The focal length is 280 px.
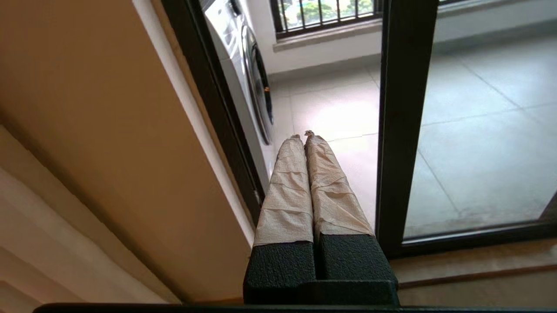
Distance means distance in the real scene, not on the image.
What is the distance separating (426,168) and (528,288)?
60.7 centimetres

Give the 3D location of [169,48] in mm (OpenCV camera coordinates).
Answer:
(-187, -196, 485)

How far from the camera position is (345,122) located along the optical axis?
5.664ft

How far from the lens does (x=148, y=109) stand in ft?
1.618

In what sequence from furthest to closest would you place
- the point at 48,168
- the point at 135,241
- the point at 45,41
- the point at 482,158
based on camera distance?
the point at 482,158, the point at 135,241, the point at 48,168, the point at 45,41

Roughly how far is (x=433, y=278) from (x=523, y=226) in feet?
1.339

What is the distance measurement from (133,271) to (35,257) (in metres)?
0.250

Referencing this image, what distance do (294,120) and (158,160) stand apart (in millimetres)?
1341

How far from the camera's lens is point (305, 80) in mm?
2211

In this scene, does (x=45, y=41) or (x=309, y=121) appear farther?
(x=309, y=121)

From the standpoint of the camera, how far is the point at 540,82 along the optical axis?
1.677 metres

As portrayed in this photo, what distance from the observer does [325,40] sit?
7.403 feet

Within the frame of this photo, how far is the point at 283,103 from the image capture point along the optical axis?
202.3cm

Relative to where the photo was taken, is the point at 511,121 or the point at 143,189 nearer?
the point at 143,189

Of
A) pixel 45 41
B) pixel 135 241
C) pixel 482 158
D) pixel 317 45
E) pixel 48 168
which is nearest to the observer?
pixel 45 41

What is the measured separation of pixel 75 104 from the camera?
0.489 metres

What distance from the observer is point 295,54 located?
233.9cm

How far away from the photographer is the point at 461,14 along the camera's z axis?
212.8 centimetres

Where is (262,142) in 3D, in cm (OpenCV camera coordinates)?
(-6.5, -8.0, 117.6)

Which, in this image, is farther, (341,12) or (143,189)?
(341,12)

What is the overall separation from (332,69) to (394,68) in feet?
6.010

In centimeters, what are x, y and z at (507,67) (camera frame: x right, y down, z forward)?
(151.1, -62.3, 184.0)

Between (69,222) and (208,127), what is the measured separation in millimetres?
374
